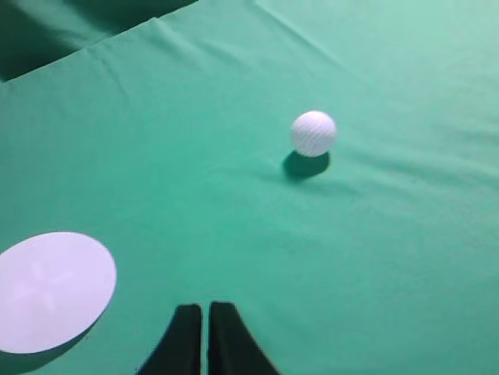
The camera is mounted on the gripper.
If a lidar swept both from the same distance, which of the dimpled white ball or the round white plate seen at (47, 288) would it hit with fewer beams?
A. the dimpled white ball B. the round white plate
A
If a lidar swept both from the same distance, which of the round white plate seen at (47, 288) or the dimpled white ball would it hit with fewer beams?
A. the round white plate B. the dimpled white ball
B
